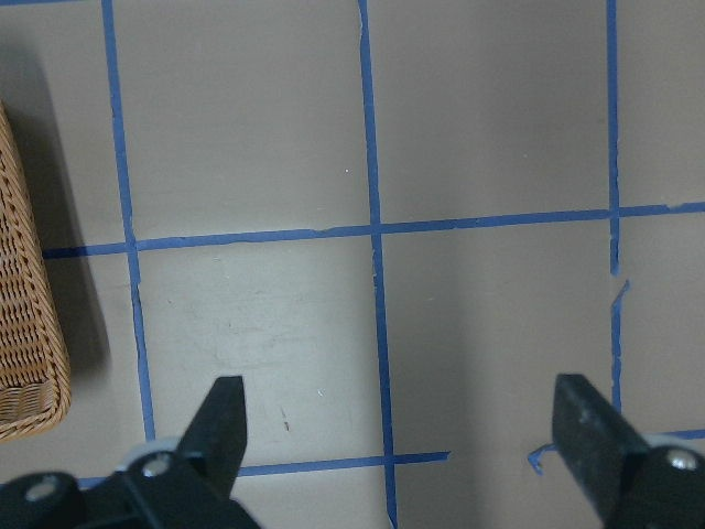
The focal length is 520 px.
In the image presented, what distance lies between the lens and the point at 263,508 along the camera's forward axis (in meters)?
0.529

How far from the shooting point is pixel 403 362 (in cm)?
51.9

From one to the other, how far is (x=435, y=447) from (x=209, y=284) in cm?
28.2

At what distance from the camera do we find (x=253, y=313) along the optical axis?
50.8cm

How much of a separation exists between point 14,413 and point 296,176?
13.06 inches

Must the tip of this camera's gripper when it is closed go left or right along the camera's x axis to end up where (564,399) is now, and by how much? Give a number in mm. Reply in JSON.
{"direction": "right", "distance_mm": 42}

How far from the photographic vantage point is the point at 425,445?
52.9 cm

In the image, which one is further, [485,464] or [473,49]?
[485,464]

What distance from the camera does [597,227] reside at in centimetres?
51.2

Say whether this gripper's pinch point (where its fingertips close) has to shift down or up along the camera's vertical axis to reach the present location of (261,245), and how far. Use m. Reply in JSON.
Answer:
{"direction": "up", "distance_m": 0.056}

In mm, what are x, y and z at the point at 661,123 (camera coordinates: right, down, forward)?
(295, -136, 505)

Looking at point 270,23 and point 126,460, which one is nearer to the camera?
point 270,23

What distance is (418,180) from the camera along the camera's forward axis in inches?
19.72

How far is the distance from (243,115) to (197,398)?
281mm

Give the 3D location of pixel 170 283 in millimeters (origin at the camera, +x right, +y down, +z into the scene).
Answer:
(-186, 21, 502)

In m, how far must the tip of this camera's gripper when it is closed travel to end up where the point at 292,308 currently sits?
0.359

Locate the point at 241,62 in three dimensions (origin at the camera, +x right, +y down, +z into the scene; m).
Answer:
(-0.112, -0.188, 0.483)

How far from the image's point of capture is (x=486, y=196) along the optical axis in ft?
1.657

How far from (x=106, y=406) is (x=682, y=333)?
0.588m

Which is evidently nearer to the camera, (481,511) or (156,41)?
(156,41)

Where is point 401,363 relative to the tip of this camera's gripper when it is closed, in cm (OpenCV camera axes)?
(2.9, 6.2, 36.0)

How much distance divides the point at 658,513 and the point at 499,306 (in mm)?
449

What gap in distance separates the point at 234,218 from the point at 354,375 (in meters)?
0.195

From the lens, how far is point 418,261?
509 mm

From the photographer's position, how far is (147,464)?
98mm
